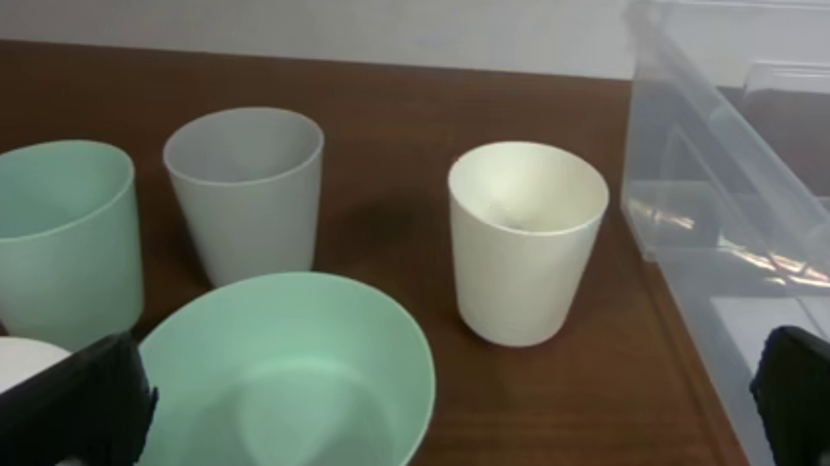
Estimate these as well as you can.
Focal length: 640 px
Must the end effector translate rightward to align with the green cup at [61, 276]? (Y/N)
N
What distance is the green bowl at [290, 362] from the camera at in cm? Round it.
It's roughly 30 cm from the lens.
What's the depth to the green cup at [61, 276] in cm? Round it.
About 27 cm from the camera.
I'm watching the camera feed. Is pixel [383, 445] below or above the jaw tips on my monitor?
In the picture, pixel [383, 445] is below the jaw tips.
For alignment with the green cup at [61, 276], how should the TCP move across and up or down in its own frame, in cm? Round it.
Aligning the claw with the green cup at [61, 276] in the tool frame takes 17 cm to the left and 10 cm down.
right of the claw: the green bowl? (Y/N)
N
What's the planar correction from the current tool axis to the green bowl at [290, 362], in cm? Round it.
You'd move 8 cm to the left and 16 cm down.
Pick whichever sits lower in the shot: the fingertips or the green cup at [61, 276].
In the shot, the fingertips appear lower than the green cup at [61, 276].
